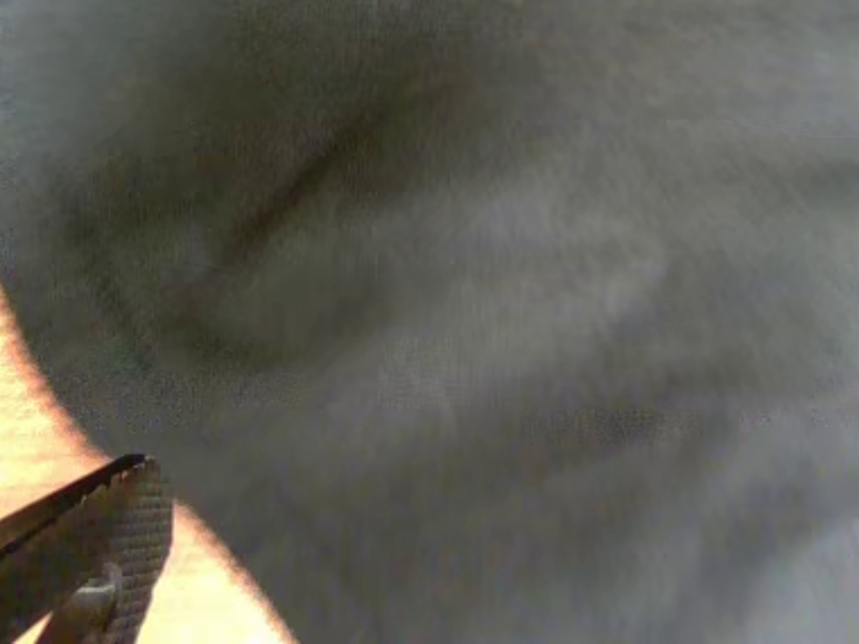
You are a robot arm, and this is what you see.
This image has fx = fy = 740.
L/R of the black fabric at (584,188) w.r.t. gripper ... right
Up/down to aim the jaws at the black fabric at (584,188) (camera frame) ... up
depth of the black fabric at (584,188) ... 15 cm
